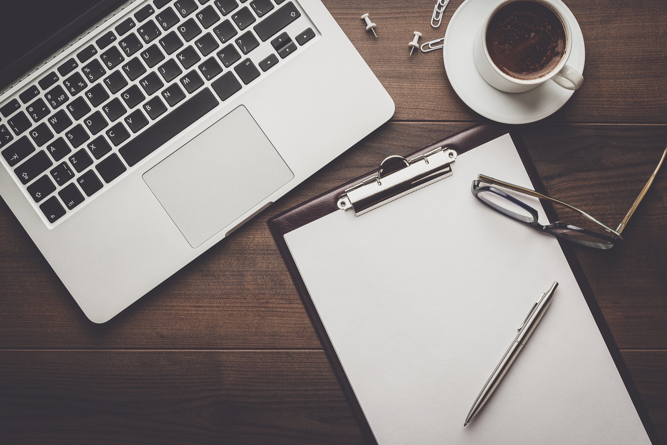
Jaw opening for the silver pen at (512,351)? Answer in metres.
0.010 meters

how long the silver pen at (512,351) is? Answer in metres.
0.145 meters

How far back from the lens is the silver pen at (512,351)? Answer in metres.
0.379 meters

